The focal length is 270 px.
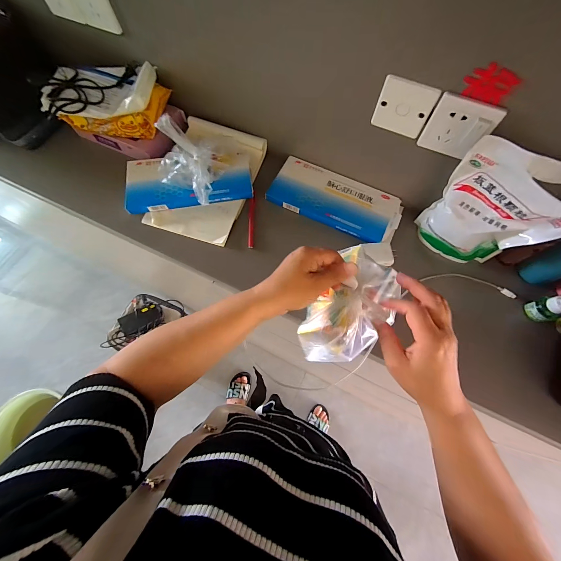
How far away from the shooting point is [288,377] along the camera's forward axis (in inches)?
50.67

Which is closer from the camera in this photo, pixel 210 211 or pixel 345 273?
pixel 345 273

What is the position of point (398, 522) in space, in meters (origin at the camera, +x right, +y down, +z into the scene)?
(0.467, 0.954, 1.055)

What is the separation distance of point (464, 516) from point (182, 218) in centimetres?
61.0

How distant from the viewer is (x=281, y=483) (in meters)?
0.23

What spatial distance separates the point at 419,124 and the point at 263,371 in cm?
114.5

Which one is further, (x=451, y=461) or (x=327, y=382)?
(x=327, y=382)

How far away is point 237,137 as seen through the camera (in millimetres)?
568

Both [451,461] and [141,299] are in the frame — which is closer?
[451,461]

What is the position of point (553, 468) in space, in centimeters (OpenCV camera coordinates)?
(116.2, 80.0, 114.0)

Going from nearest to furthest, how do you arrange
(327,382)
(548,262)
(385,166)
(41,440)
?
(41,440) → (548,262) → (385,166) → (327,382)

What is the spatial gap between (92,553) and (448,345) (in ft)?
1.03

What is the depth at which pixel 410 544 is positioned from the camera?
1011mm

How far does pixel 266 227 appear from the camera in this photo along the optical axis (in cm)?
56.0

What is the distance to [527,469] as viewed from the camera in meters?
1.19

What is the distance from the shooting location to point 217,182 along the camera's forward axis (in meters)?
0.55

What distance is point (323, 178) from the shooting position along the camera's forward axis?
0.58 m

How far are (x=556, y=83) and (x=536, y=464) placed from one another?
58.95 inches

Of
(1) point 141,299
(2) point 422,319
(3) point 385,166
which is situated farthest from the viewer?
(1) point 141,299

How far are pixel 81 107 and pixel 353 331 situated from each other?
663 millimetres

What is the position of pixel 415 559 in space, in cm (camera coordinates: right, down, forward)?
(49.6, 102.8, 98.8)

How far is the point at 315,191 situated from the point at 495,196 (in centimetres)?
30.6

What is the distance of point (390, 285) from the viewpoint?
382 mm
